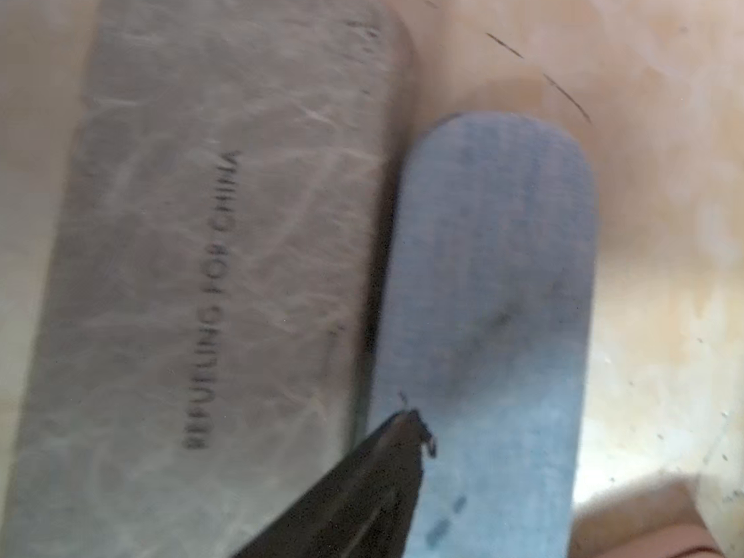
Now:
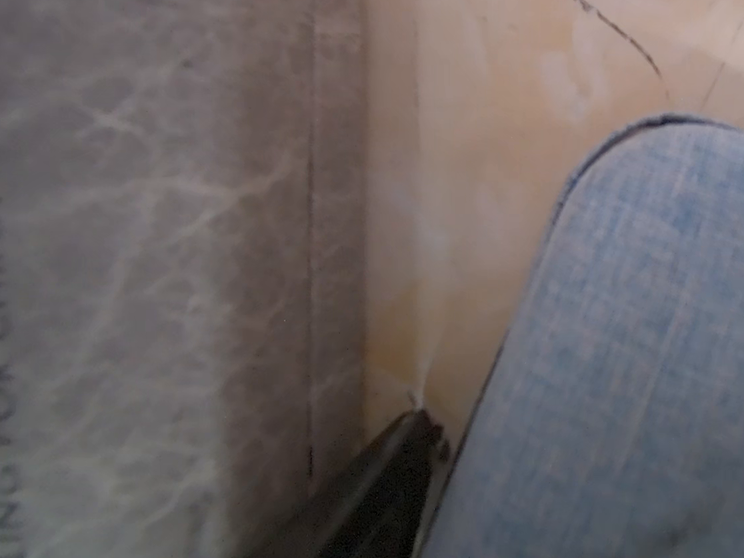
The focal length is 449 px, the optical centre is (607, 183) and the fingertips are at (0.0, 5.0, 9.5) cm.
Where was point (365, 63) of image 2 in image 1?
[416, 97]
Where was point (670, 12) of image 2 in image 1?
[598, 92]
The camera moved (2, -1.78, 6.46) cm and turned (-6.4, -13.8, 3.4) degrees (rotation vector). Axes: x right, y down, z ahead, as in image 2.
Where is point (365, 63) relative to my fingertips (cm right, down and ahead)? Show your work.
Same point in image 1: (416, 97)
Lens distortion: small
Without the rotation = (416, 97) rotated by (6.4, 13.8, -3.4) degrees = (525, 60)
Parallax in x = 525 − 365 = 160 px
Pixels from centre = 525 − 607 = -82 px
Depth = (focal length × move right − pixels from centre × move ahead) / parallax = (449 × 2 − (-82) × 6.46) / 160 = (898 − (-529.72)) / 160 = 1427.72 / 160 = 8.9 cm
Right of the camera ≈ -4.8 cm
Down from the camera ≈ -2.2 cm
Offset = (right, down, depth) − fingertips = (-4.8, -2.2, 8.9) − (0.0, 5.0, 9.5) = (-4.8, -7.2, -0.6) cm
Between the fingers? no
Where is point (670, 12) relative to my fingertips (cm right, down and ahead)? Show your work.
Same point in image 1: (598, 92)
Lens distortion: small
Without the rotation = (598, 92) rotated by (6.4, 13.8, -3.4) degrees = (702, 33)
Parallax in x = 702 − 670 = 32 px
Pixels from centre = 702 − 607 = 95 px
Depth = (focal length × move right − pixels from centre × move ahead) / parallax = (449 × 2 − 95 × 6.46) / 32 = (898 − 613.7) / 32 = 284.3 / 32 = 8.9 cm
Right of the camera ≈ 1.2 cm
Down from the camera ≈ -3.2 cm
Offset = (right, down, depth) − fingertips = (1.2, -3.2, 8.9) − (0.0, 5.0, 9.5) = (1.2, -8.2, -0.6) cm
Between the fingers? no
